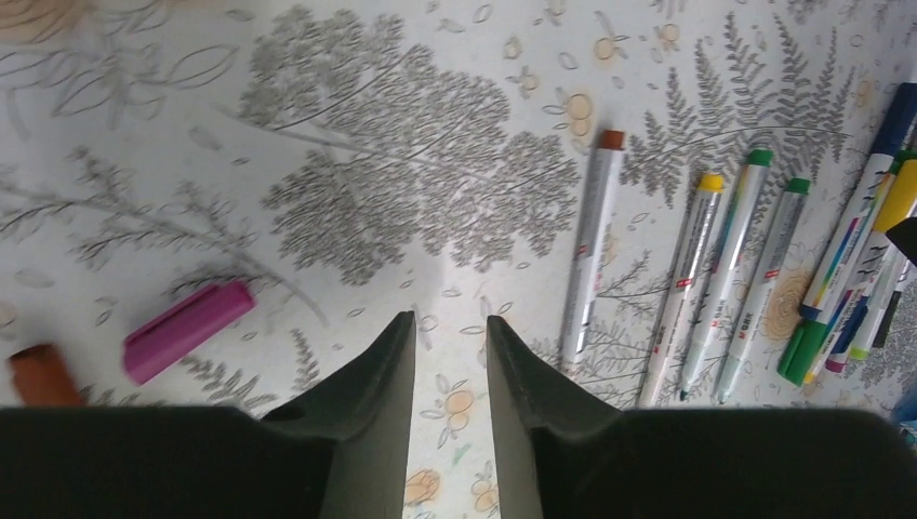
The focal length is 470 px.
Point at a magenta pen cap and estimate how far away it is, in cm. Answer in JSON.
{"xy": [176, 332], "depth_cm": 14.3}
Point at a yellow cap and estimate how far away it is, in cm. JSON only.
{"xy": [712, 181], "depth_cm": 21.2}
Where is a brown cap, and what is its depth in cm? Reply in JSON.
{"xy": [612, 137], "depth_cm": 18.6}
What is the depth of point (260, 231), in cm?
15.2
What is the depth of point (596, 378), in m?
0.229
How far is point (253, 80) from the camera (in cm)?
14.0
